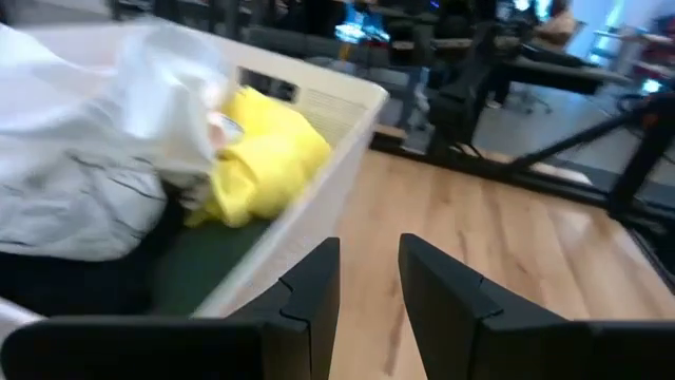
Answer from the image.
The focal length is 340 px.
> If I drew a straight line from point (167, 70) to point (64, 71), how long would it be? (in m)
roughly 0.06 m
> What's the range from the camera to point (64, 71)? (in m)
0.21 m or so.
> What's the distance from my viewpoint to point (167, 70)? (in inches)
9 in.
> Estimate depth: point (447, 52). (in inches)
I'd say 20 in.
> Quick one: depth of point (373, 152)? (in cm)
The camera is 76 cm from point (373, 152).
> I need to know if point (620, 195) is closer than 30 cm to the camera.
No.
